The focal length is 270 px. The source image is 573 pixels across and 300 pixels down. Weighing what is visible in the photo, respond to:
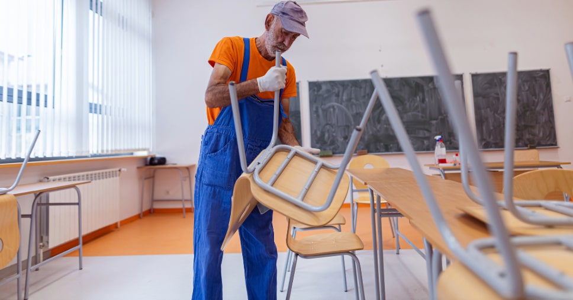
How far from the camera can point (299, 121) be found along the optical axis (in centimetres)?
405

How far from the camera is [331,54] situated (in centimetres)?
414

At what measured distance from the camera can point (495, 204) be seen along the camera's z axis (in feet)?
0.91

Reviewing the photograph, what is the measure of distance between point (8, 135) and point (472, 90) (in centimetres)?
519

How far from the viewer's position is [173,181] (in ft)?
13.5

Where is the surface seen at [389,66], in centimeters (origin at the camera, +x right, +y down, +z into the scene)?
(153, -124, 408)

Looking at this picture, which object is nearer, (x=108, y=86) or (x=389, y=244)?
(x=389, y=244)

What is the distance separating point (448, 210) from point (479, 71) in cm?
431

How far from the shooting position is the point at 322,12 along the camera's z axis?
414 cm

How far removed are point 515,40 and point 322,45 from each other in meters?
2.84

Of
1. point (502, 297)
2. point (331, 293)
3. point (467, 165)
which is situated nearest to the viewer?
point (502, 297)

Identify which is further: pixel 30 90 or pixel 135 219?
pixel 135 219

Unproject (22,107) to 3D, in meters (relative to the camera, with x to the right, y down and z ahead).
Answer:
(-2.02, -0.33, 2.10)

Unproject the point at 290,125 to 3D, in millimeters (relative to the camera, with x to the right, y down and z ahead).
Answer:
(23, -128, 1428)

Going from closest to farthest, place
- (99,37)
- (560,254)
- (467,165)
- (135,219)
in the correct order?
(560,254), (467,165), (99,37), (135,219)

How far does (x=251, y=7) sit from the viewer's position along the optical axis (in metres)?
4.16

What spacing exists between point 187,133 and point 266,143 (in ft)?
10.6

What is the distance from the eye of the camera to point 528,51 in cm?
402

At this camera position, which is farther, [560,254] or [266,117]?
[266,117]

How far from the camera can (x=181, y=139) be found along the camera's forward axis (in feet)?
13.6

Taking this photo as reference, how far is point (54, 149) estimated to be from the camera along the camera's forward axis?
247cm

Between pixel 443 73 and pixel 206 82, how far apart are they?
167 inches

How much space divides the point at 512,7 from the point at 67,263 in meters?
6.26
